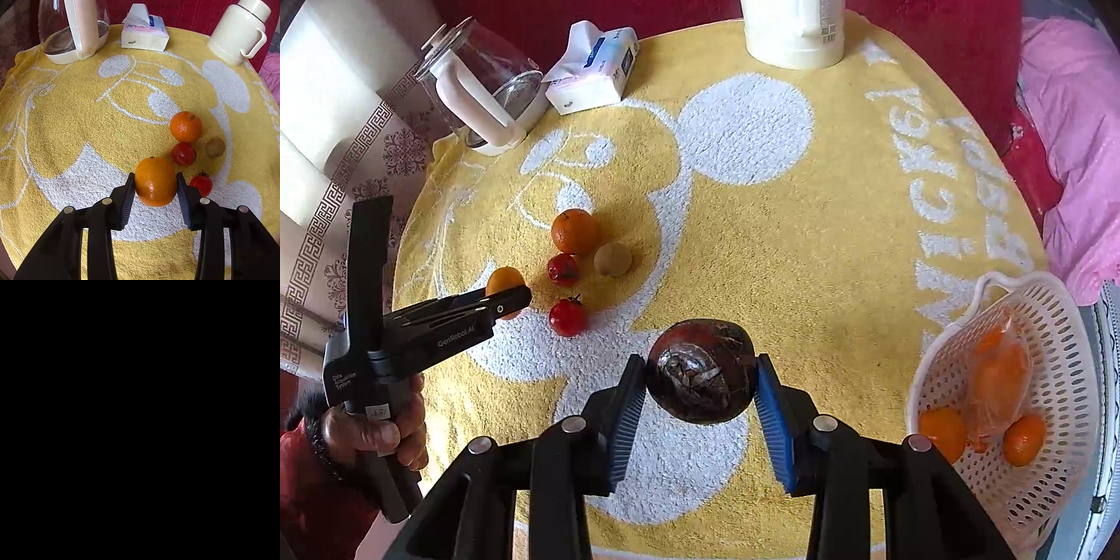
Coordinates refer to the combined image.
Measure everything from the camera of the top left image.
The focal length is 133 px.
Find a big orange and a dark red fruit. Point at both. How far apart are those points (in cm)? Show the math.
Big orange: pixel (155, 183), depth ≈ 9.9 cm
Dark red fruit: pixel (183, 153), depth ≈ 14.6 cm
Offset across the image ≈ 3.7 cm
Depth offset = 14.6 - 9.9 = 4.7 cm
Distance = sqrt(offset across the image^2 + depth offset^2) = sqrt(3.7^2 + 4.7^2) = 6.0 cm
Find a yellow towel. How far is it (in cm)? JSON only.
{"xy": [71, 112], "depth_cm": 15.1}
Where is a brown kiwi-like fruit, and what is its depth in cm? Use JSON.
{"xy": [215, 147], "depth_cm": 15.7}
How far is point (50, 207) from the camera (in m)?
0.108
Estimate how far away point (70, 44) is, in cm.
15.0
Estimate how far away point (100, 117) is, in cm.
15.9
